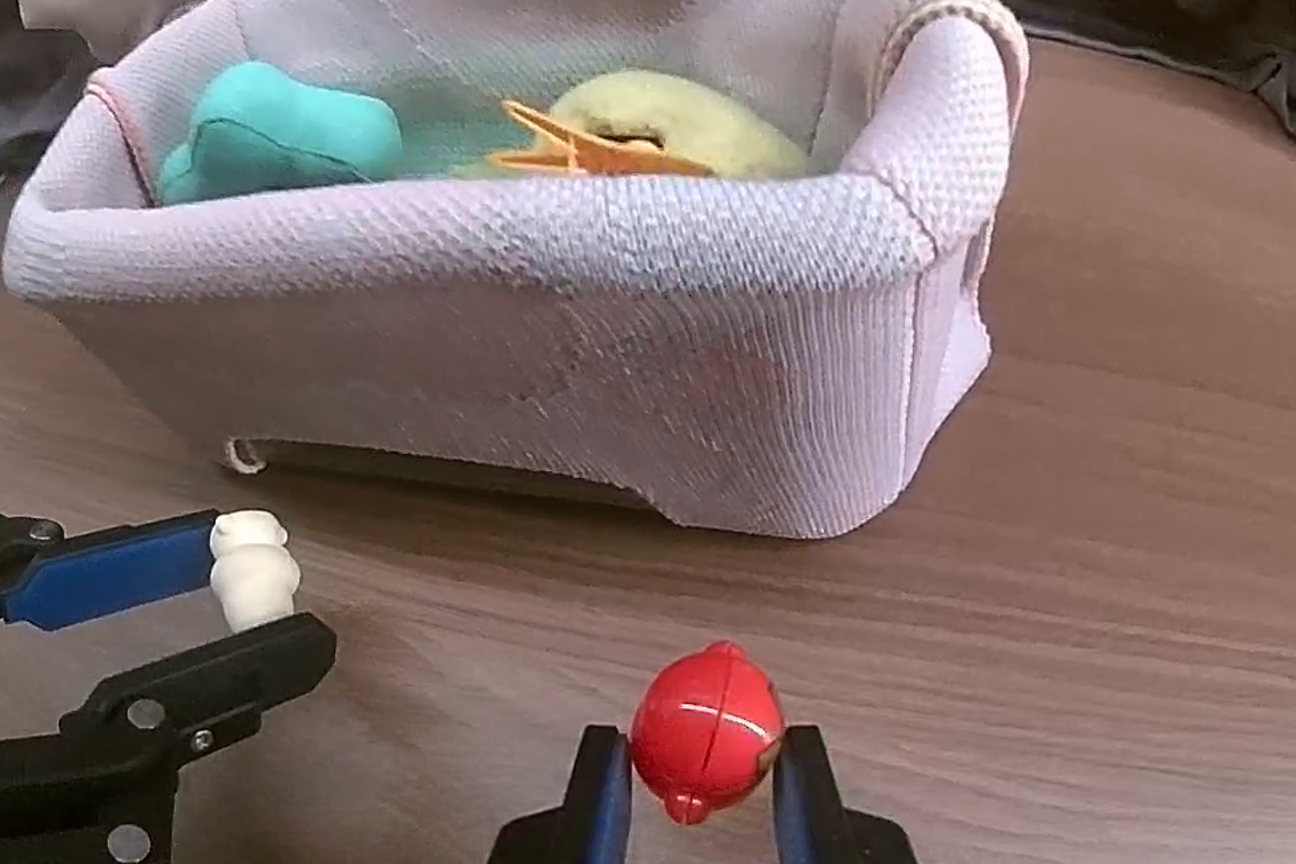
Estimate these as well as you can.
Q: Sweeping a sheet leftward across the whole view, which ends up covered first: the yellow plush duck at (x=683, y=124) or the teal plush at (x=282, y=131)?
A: the yellow plush duck
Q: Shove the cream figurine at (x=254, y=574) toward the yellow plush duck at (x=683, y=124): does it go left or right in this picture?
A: right
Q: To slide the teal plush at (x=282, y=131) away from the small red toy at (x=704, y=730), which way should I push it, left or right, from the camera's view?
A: left
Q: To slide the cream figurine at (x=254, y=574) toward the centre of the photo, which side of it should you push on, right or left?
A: left
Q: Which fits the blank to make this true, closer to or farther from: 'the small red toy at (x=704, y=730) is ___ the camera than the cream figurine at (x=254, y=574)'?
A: closer to
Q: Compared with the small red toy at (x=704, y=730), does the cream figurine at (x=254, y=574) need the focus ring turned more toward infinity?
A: yes
